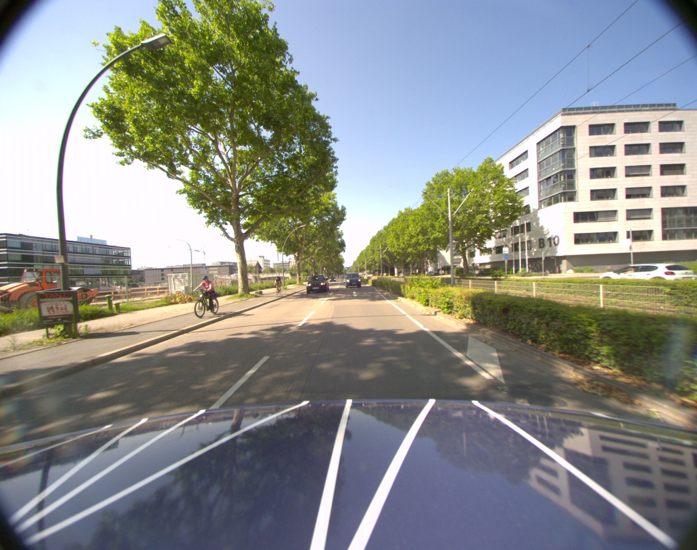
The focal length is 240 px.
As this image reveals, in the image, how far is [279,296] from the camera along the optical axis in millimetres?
21077

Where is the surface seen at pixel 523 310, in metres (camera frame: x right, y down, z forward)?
(3.65, 0.68, 5.16)

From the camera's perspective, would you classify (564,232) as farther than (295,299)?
Yes

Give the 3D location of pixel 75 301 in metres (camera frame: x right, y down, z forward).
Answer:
(-7.61, 0.65, 6.79)

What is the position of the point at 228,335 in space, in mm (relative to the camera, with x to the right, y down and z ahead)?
(-3767, 1805, 7618)

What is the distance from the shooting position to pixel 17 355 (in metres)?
5.76

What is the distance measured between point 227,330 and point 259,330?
131 centimetres

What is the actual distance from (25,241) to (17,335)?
105 metres

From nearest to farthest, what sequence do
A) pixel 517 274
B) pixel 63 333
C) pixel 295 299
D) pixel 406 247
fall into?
pixel 63 333
pixel 295 299
pixel 517 274
pixel 406 247

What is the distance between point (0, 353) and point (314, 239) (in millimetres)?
41282

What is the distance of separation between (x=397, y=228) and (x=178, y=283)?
175 feet

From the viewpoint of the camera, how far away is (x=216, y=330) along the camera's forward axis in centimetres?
873

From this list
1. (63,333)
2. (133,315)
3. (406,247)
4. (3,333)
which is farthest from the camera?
(406,247)

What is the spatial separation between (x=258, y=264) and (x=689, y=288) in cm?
2362

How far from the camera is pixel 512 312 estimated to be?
5.26m

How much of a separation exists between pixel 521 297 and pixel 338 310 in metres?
9.18

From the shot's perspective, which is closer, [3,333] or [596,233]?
[3,333]

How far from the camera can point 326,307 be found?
1290cm

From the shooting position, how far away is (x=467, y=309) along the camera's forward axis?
7.13 metres

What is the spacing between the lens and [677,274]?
12506 millimetres

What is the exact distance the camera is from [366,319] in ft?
29.3

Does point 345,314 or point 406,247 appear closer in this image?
point 345,314

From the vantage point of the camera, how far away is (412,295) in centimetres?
1335
